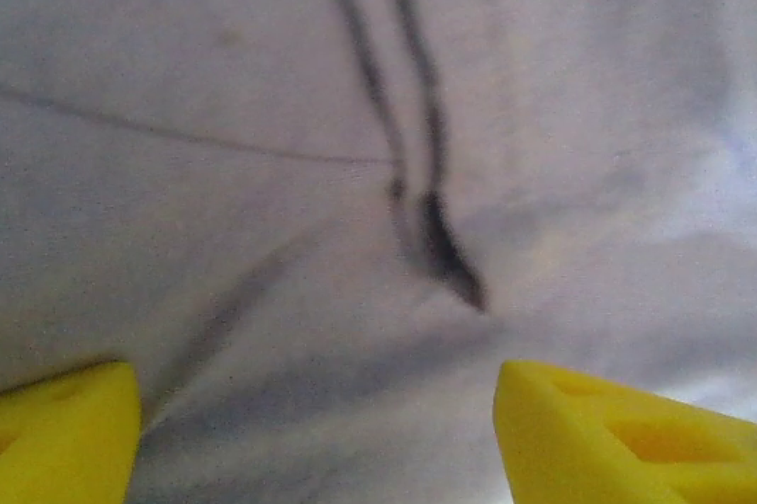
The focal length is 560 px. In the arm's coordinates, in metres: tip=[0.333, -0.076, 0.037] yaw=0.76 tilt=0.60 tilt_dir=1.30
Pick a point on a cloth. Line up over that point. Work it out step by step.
Cloth: pixel (122, 156)
Where the gripper would land: (276, 355)
Error right in the picture ≈ -0.026 m
Error up in the picture ≈ 0.040 m
Picture right, in the arm's axes = (cos(yaw), sin(yaw)) = (cos(0.76), sin(0.76)) = (0.725, 0.689)
Picture up, in the arm's axes = (-sin(yaw), cos(yaw)) = (-0.689, 0.725)
Move = error right × picture right + error up × picture up = -0.026 × (0.725, 0.689) + 0.040 × (-0.689, 0.725) = (-0.046, 0.011) m
Target = tip + move = (0.333, -0.076) + (-0.046, 0.011) = (0.287, -0.065) m
Distance to move = √((-0.046)² + 0.011²) = 0.047 m
Lined up before moving (within 0.02 m)? 0.047 ≥ 0.02, so no
